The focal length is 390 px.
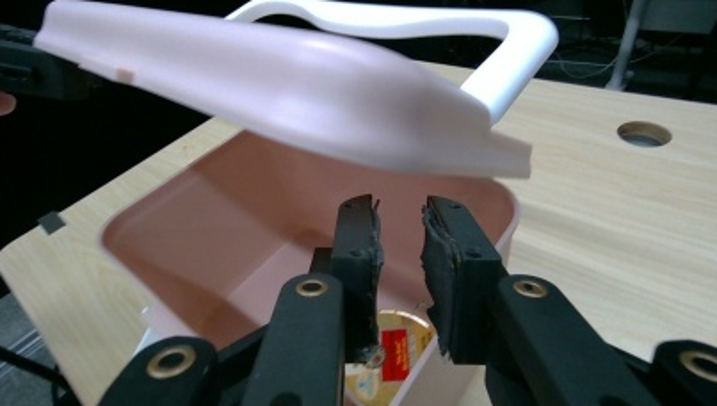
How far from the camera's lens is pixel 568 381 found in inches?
1.87

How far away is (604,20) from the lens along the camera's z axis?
1793mm

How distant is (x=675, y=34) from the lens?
154.2 cm

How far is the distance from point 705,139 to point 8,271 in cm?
75.0

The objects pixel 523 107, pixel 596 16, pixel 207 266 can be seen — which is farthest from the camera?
pixel 596 16

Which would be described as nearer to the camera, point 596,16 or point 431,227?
point 431,227

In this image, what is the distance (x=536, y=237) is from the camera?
1.097ft

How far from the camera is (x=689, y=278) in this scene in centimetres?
28.3

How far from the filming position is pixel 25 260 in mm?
431

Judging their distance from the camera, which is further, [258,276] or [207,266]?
[258,276]

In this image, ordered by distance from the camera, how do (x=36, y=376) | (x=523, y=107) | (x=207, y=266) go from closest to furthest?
(x=207, y=266) < (x=523, y=107) < (x=36, y=376)

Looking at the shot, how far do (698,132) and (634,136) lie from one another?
0.055m

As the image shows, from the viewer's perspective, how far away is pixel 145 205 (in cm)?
26.1

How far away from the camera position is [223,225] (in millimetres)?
316

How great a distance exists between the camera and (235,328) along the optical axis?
31.9 cm

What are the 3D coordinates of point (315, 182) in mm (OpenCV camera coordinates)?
(-36, -17, 325)

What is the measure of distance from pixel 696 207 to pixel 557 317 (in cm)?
37.5

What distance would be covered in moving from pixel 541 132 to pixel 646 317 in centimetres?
23.8

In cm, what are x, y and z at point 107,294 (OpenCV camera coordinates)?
(-24.2, 8.8, 37.4)

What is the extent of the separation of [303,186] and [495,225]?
181mm

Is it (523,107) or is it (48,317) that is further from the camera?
(523,107)

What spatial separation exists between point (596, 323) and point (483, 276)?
0.838 ft

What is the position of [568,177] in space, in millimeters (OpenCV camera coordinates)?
(210, -26, 382)
